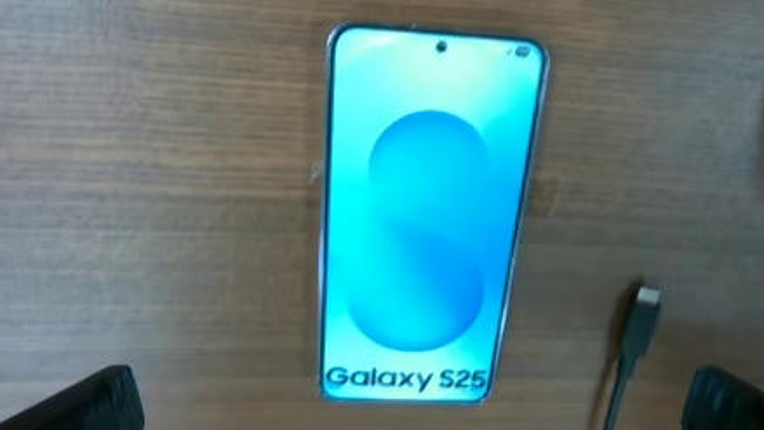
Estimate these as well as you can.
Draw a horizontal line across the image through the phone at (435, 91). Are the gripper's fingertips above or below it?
below

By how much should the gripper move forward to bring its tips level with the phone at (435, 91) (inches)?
about 4.3 in

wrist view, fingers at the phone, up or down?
up

